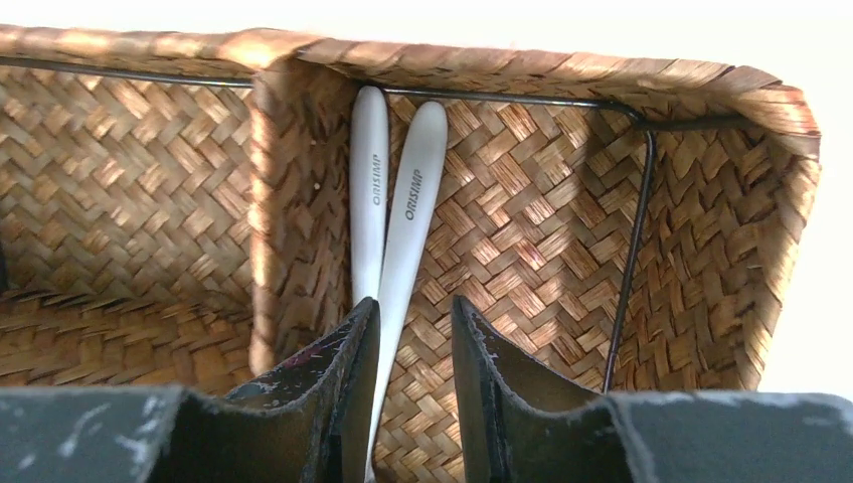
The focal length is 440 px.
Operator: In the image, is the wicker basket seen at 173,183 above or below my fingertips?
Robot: In the image, the wicker basket seen at 173,183 is above the fingertips.
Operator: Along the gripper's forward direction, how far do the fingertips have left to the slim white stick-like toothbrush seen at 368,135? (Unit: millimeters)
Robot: Approximately 46 mm.
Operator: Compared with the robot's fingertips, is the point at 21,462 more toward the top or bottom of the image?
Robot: The point at 21,462 is nearer the bottom of the image than the robot's fingertips.
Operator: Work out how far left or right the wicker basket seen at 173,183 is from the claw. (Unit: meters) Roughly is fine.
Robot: Close to 0.10 m left.
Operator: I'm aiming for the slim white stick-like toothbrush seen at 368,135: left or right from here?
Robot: I'm going with left.
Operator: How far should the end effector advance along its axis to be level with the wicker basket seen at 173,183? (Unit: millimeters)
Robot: Around 51 mm forward.
